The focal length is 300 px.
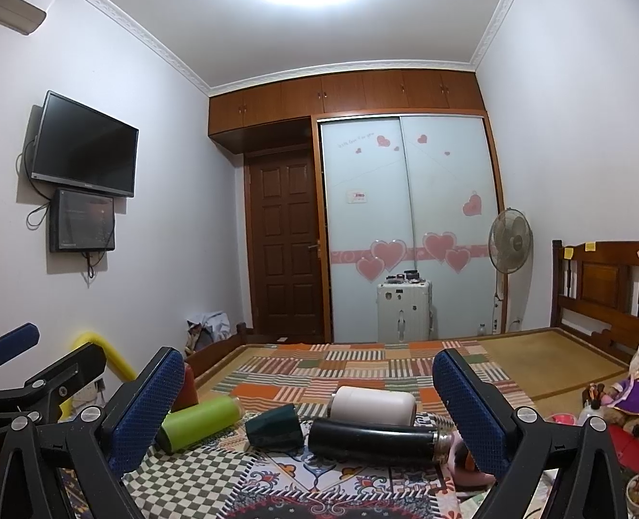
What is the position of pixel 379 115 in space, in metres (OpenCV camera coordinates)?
(0.504, -1.201, 2.240)

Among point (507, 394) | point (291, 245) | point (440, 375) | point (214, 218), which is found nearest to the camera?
point (440, 375)

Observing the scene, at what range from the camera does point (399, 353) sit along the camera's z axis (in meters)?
1.338

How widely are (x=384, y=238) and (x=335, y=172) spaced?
0.669 metres

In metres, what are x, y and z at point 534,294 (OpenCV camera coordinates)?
(1.487, 0.222, 1.644)

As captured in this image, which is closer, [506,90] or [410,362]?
[410,362]

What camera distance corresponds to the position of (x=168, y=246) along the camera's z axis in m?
1.888

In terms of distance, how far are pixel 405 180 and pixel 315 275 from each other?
1.287 metres

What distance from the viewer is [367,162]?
90.78 inches

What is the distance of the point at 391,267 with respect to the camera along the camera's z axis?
2.285m

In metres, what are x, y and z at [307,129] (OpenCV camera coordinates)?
(-0.099, -1.213, 2.594)

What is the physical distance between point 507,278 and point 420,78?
1835 mm

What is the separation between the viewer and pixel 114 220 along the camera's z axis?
4.185 feet

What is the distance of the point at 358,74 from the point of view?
224.4 centimetres

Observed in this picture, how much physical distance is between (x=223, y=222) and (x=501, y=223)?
2391mm

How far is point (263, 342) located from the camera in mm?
2854

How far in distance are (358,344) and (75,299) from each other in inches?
58.05

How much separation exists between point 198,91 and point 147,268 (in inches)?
68.02

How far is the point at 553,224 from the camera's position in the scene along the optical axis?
1.375 metres

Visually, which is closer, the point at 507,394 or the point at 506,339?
the point at 507,394

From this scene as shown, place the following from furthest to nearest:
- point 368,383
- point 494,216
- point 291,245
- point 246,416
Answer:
1. point 291,245
2. point 494,216
3. point 368,383
4. point 246,416

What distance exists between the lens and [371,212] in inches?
91.00

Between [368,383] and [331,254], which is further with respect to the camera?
[331,254]
